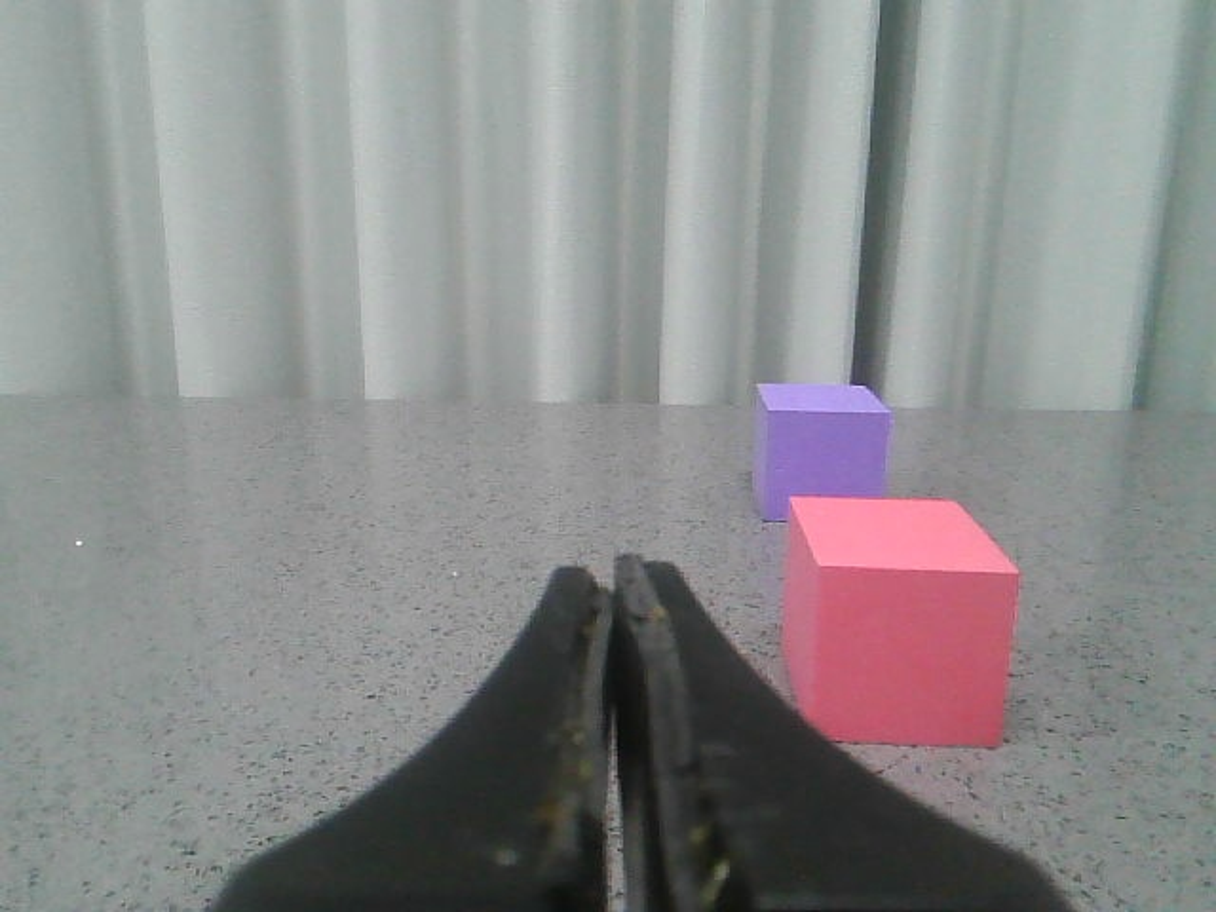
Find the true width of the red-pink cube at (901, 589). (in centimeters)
7.7 centimetres.
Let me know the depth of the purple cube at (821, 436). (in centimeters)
46.7 centimetres.
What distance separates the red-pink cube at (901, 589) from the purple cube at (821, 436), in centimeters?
19.4 centimetres.
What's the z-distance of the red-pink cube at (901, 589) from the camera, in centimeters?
27.9 centimetres.
